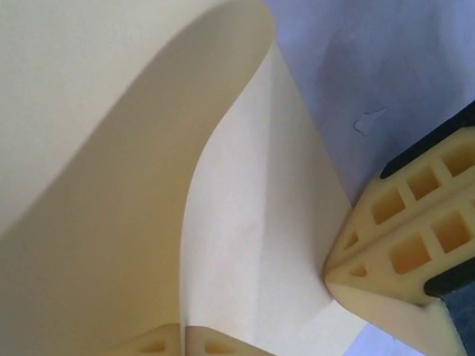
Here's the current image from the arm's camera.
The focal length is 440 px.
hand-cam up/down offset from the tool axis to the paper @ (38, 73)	Up 5.4 centimetres.
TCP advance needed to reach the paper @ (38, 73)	1.8 centimetres.
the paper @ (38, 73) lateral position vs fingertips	Left 2.9 centimetres.
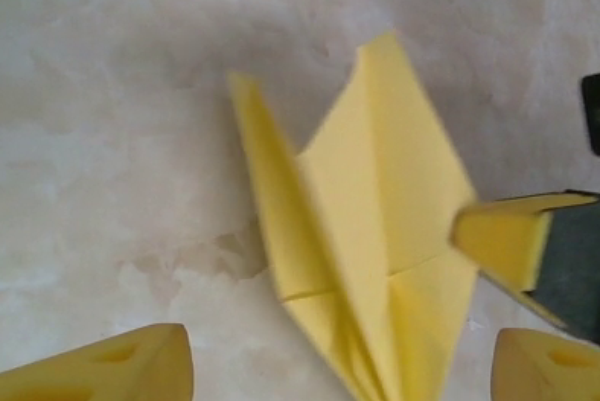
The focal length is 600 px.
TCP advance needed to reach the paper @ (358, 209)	13.0 centimetres.
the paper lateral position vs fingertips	Right 0.7 centimetres.
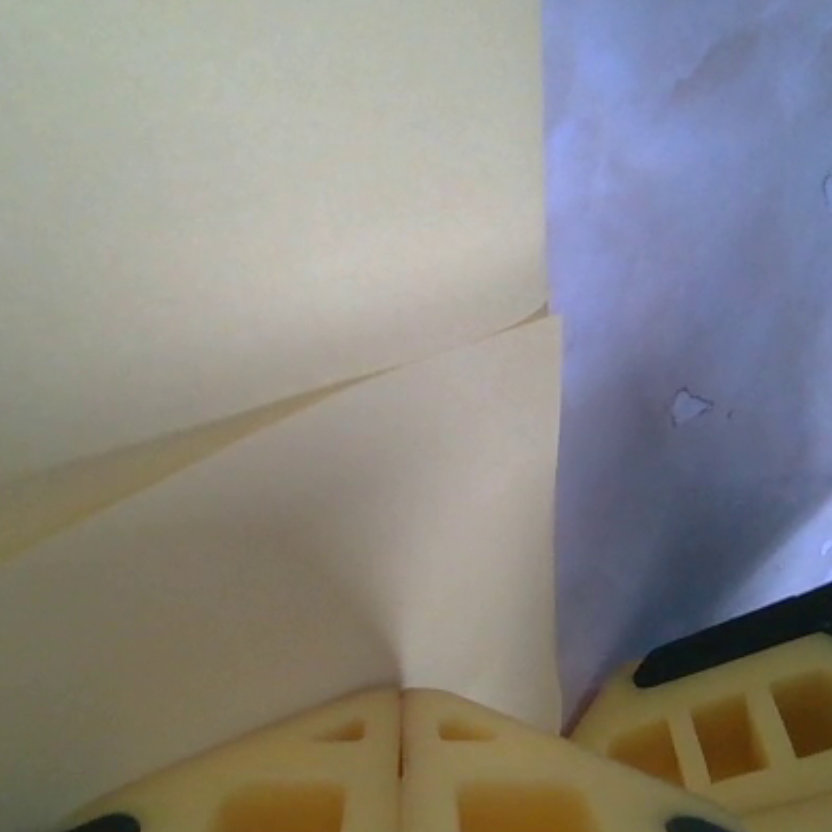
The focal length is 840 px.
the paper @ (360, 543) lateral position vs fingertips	Left 0.4 centimetres.
